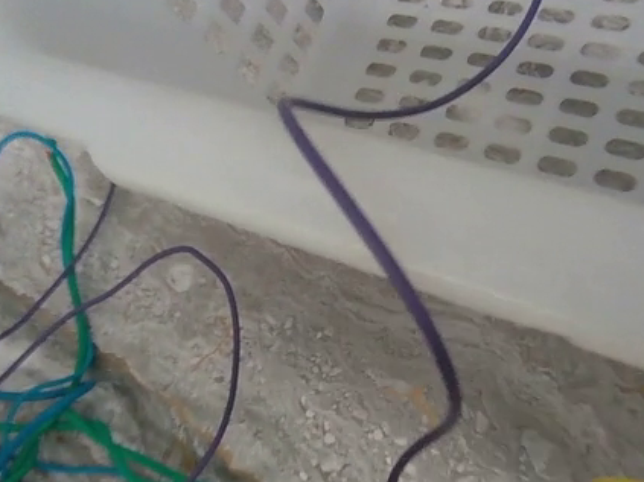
Q: What is the depth value of the point at (424, 431) in meters? Number only.
A: 0.163
Q: Would you say the point at (416, 8) is behind the point at (612, 101), depth-wise, from the camera's view?
A: yes
Q: Tell me how far it is between the point at (416, 8) and the point at (424, 431). Give it in meters. Number only.
A: 0.136
Q: Depth check: is the point at (121, 300) in front of the point at (265, 11) from the camera's point of view?
A: no
Q: Tell me if the point at (349, 186) is beyond 0.18 m from the camera.
A: no
Q: depth from camera for the point at (127, 391)
Give it in meters. Number only.
A: 0.198
